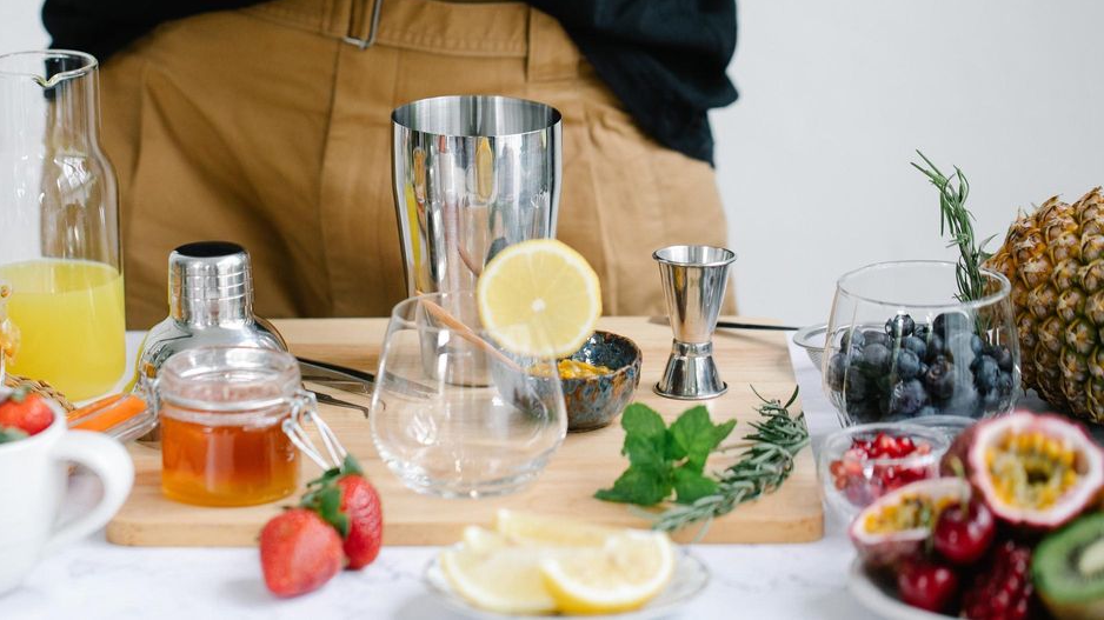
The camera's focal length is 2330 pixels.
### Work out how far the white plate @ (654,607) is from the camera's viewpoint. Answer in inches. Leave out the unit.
40.1

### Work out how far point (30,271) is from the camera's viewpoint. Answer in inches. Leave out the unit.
52.5

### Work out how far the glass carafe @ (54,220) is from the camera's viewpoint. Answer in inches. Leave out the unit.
52.4

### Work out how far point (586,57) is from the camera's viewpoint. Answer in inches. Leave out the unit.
61.2

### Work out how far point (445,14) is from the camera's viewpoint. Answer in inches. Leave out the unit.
60.5

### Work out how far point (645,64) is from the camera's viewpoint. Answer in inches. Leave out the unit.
61.7

